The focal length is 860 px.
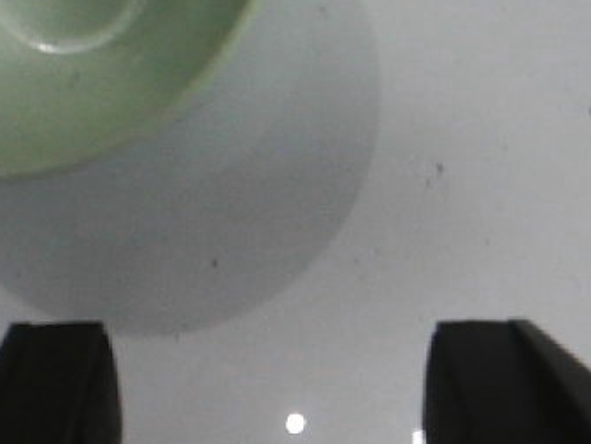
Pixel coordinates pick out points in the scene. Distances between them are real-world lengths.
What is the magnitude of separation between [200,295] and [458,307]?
0.238 ft

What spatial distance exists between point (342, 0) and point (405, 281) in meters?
0.083

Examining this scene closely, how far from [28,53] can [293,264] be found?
0.101 m

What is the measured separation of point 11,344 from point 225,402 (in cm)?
14.6

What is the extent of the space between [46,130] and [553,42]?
144mm

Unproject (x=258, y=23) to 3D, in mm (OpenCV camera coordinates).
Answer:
(-11, -58, 251)

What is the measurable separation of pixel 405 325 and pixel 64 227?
10.2 cm

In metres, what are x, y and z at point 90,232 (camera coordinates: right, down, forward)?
(-0.060, 0.003, 0.250)

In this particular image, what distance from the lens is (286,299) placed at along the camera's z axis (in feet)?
0.813

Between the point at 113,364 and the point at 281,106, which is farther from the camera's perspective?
the point at 281,106

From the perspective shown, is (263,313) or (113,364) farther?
(263,313)

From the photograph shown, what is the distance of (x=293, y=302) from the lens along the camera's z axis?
24.8 cm

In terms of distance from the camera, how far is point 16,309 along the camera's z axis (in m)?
0.250

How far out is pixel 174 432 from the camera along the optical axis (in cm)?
24.8

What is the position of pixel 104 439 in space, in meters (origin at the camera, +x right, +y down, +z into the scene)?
(-0.023, 0.026, 0.105)

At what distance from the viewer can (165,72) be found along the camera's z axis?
0.761 feet

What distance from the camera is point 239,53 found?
0.251 metres

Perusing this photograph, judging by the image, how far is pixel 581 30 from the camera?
0.812ft

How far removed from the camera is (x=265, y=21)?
251mm

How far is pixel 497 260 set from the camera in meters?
0.246

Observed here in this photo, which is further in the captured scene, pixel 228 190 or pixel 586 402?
pixel 228 190
